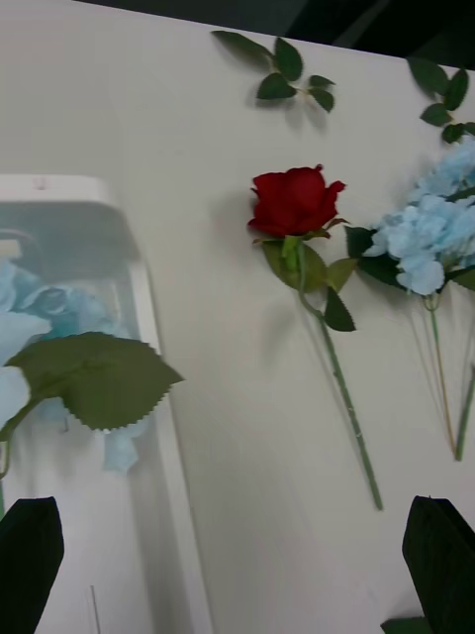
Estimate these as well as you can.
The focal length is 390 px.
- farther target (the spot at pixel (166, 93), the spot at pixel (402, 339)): the spot at pixel (402, 339)
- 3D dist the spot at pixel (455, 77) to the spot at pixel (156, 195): 0.49 m
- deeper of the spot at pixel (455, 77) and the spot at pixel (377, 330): the spot at pixel (455, 77)
